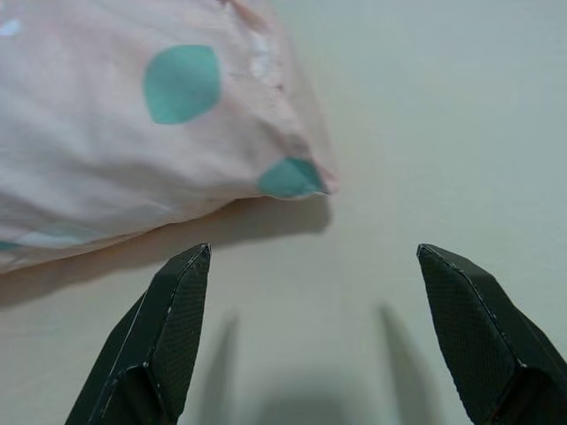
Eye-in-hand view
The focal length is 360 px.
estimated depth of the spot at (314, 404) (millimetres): 140
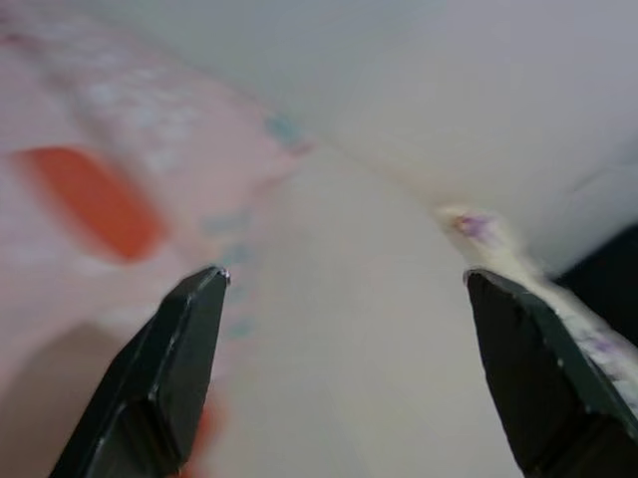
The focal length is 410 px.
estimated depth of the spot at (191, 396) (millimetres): 82
